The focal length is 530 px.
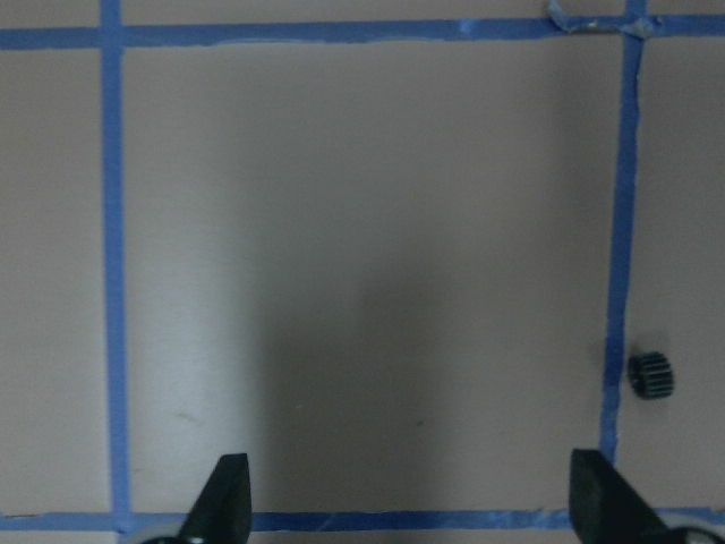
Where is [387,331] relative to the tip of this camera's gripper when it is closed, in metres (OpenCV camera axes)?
(-0.001, -0.029, 0.098)

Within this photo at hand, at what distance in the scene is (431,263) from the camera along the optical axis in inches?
10.03

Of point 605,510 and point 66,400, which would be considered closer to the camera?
point 605,510

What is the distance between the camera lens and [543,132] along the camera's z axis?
0.816 feet

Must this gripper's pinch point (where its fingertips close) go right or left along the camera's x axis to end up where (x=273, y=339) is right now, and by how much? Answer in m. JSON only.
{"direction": "left", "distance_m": 0.058}

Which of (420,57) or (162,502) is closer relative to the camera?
(420,57)

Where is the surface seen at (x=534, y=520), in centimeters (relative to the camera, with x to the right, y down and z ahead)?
(8.5, 12.5, 26.6)

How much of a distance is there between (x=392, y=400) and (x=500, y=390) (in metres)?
0.05

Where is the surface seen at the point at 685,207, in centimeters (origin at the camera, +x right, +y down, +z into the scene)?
(15.3, -3.2, 25.1)

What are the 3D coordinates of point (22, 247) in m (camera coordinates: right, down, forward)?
(-0.168, -0.013, 0.257)

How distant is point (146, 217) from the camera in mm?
255

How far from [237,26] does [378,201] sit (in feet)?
0.34

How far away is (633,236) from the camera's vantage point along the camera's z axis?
25.2 cm

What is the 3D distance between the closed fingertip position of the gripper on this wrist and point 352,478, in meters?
0.12

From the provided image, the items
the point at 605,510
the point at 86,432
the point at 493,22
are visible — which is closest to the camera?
the point at 605,510

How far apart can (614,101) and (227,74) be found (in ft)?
0.60

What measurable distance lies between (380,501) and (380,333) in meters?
0.09

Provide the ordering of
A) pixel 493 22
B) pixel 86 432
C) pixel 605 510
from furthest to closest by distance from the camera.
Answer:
pixel 86 432, pixel 493 22, pixel 605 510

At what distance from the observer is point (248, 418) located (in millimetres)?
263

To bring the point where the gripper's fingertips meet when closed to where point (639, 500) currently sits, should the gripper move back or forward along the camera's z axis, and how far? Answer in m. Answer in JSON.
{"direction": "back", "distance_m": 0.044}

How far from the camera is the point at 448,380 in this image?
0.26 meters

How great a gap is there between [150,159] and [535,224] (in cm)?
18.8

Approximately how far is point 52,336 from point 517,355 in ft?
0.76

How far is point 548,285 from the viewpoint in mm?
255

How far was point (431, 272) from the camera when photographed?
25.5 centimetres

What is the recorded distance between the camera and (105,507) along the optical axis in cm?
26.8
